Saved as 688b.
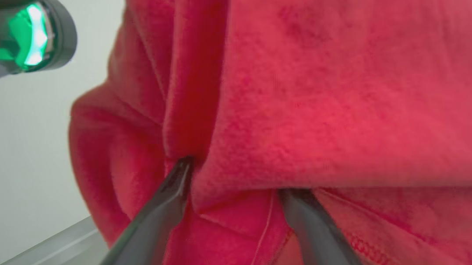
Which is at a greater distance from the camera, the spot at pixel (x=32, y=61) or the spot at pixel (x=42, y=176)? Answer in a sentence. The spot at pixel (x=42, y=176) is farther.
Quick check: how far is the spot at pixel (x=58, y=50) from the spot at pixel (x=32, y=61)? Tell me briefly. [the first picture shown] Close to 1.3 centimetres.
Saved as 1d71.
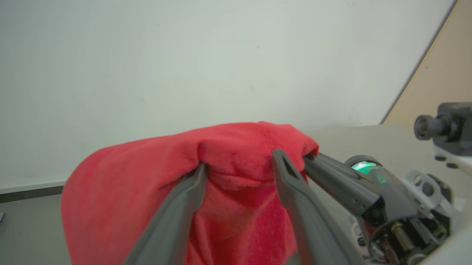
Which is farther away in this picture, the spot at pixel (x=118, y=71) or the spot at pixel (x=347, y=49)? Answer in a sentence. The spot at pixel (x=347, y=49) lies farther out.
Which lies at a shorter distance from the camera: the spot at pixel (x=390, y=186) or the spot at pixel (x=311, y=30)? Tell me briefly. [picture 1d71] Going with the spot at pixel (x=390, y=186).
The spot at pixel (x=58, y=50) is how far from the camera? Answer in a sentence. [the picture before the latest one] I'd estimate 10.7 centimetres.
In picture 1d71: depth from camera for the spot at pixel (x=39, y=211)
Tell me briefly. Estimated at 57.7 centimetres.
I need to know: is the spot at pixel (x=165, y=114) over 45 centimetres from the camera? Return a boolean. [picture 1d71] True
